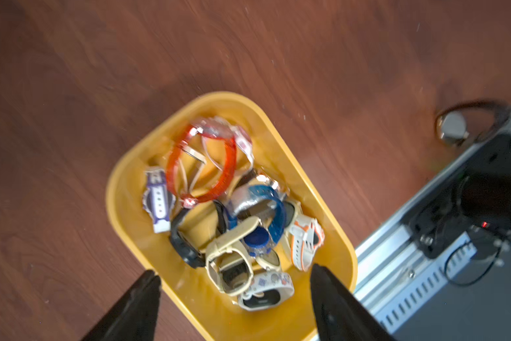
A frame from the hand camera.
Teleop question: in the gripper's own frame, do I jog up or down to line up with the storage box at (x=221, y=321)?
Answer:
down
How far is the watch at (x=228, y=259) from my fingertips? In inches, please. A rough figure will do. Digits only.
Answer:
6
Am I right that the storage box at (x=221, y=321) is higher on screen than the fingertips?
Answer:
no
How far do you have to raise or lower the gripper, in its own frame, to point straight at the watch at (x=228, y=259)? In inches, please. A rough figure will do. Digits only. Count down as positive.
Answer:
5
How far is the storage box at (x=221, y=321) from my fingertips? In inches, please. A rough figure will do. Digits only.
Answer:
8
